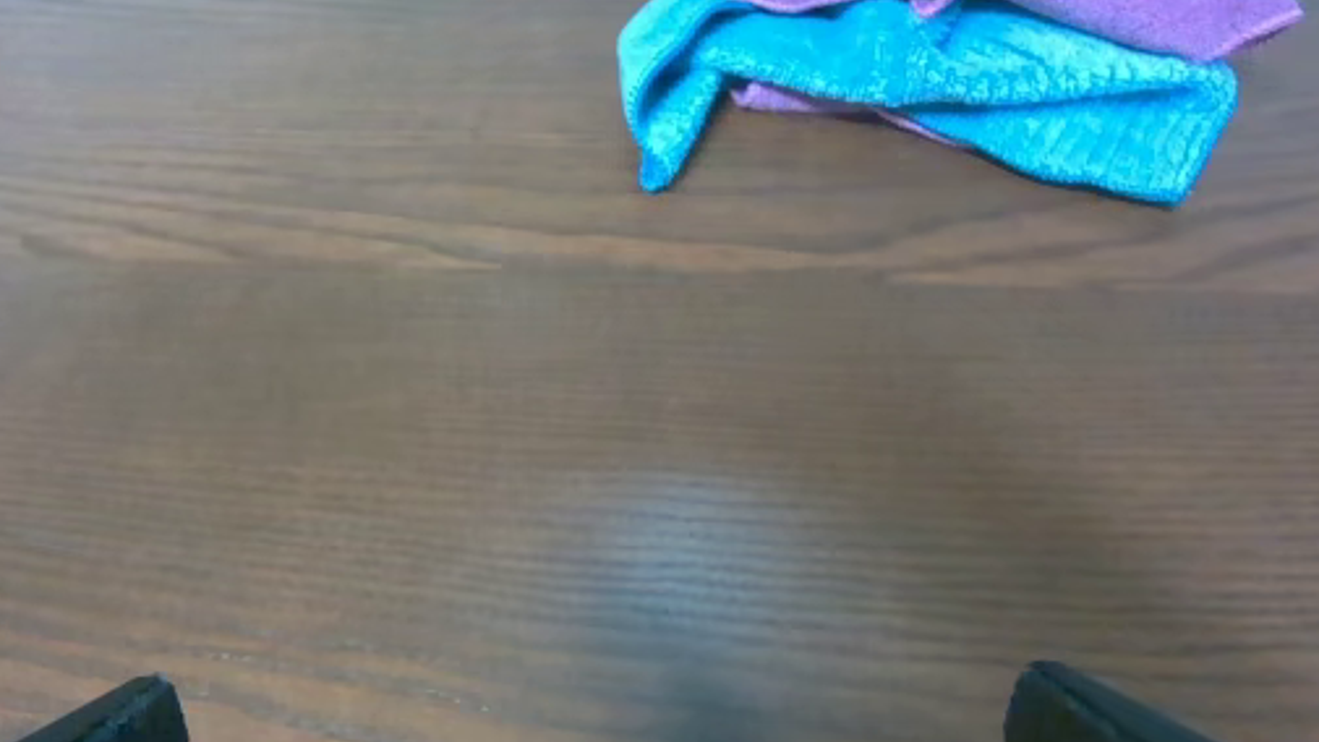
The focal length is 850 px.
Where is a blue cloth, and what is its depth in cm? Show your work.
Pixel: (1093, 113)
Opposite edges: (621, 82), (1235, 98)
Span in the image = sqrt((1235 - 621)^2 + (98 - 82)^2) = 614 px
Actual span ≈ 23.3 cm
Distance from the camera = focal length * actual span / span in the image = 850 * 23.3 / 614 = 32.3 cm
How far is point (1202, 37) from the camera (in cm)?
30.7
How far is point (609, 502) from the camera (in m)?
0.250
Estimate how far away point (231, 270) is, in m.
0.327
